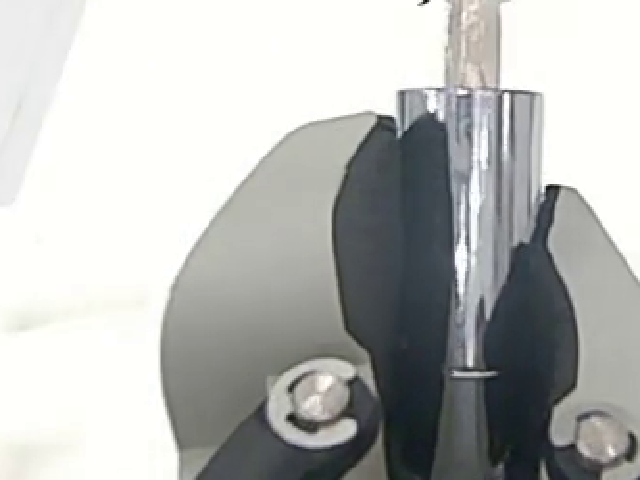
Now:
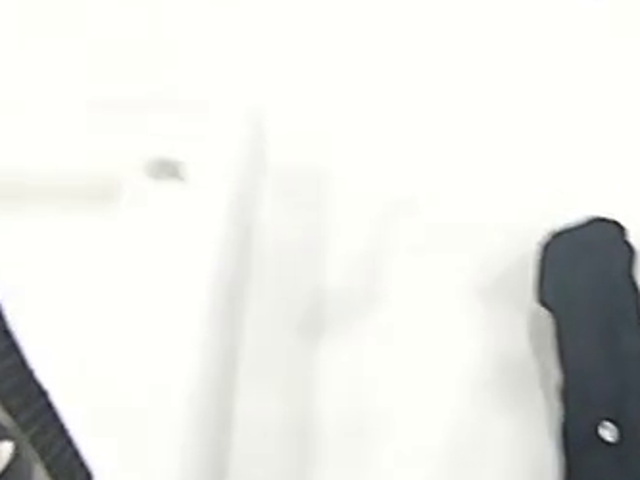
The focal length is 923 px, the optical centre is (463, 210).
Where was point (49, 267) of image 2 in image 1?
[117, 373]
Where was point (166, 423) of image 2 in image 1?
out of view
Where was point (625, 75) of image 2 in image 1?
out of view
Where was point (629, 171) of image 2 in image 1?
out of view
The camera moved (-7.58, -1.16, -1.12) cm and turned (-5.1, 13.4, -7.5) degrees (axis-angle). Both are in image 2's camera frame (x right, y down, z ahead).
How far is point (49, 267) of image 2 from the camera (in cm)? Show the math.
Same point in image 1: (117, 373)
Lens distortion: small
Corrected for the turn = (117, 373) rotated by (5.1, -13.4, 7.5) degrees = (-169, 238)
Shift in x = -169 − 49 = -218 px
Pixels from centre = -169 − 463 = -632 px
Depth = (focal length × move right − pixels from centre × move ahead) / shift = (923 × (-7.58) − (-632) × (-1.12)) / (-218) = (-6996.34 − 707.84) / (-218) = -7704.18 / (-218) = 35.3 cm
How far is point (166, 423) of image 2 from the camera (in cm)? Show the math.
Same point in image 1: out of view, so can't triangulate
Depth by eye ≈ 31.5 cm
